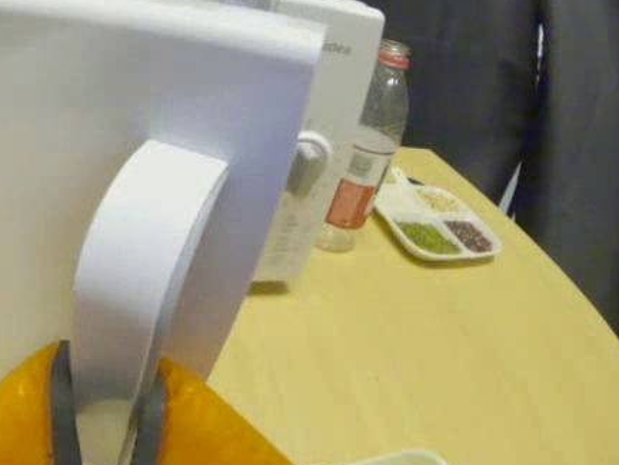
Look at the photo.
Prompt: distance from camera to point column 9, row 439? Roughly is fine.
Response: It's roughly 8 centimetres from the lens.

Prompt: Please tell me the depth of point column 242, row 70 as seen from the camera. Roughly is fine.
Response: That's 10 centimetres.

Prompt: I'd like the distance from the camera to point column 79, row 80. Roughly is fine.
Response: 10 centimetres or so.

Prompt: How far from the camera would you say point column 415, row 284 is? Roughly is fine.
Response: It's 51 centimetres away.

